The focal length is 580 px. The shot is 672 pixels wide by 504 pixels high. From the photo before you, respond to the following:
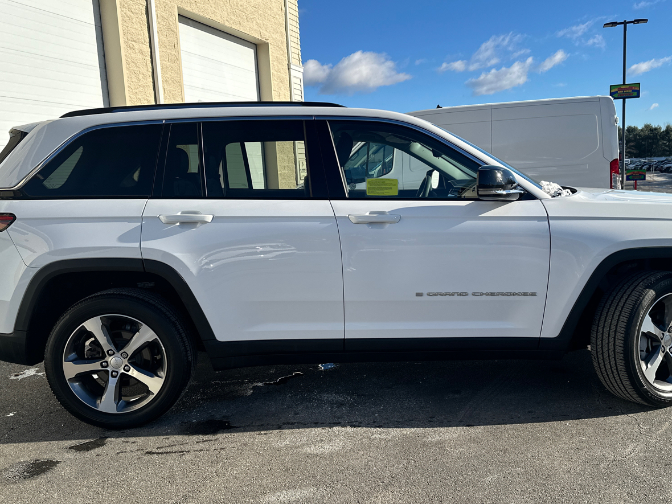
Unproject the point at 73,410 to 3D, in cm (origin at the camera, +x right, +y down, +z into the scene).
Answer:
(-154, 94, 348)

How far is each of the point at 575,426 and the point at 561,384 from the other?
66 centimetres

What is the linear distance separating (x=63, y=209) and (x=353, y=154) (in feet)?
5.54

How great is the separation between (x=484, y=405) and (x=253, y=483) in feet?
5.12

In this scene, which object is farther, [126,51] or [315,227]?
[126,51]

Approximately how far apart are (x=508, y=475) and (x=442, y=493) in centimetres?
38

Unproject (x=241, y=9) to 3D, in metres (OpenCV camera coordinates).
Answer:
(-1.98, -5.14, 12.69)

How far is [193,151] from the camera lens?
11.6 ft

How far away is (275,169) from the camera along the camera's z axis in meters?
3.60

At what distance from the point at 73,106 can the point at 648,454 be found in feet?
29.5

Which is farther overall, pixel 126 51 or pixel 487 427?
pixel 126 51

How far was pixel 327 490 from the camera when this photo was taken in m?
2.73

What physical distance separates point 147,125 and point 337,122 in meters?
1.13

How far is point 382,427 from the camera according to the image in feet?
11.1

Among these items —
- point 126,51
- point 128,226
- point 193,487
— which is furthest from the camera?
point 126,51

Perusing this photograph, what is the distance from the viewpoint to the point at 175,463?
308 cm

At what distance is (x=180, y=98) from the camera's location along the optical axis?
1066 cm

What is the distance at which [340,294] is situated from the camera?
11.1 feet

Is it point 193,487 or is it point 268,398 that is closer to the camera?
point 193,487

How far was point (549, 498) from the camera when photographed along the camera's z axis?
2.55 m

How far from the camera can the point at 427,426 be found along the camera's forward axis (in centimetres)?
336

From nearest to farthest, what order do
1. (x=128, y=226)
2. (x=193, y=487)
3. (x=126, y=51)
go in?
(x=193, y=487) < (x=128, y=226) < (x=126, y=51)

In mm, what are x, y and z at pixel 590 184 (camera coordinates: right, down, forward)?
(4123, -1097, 9277)
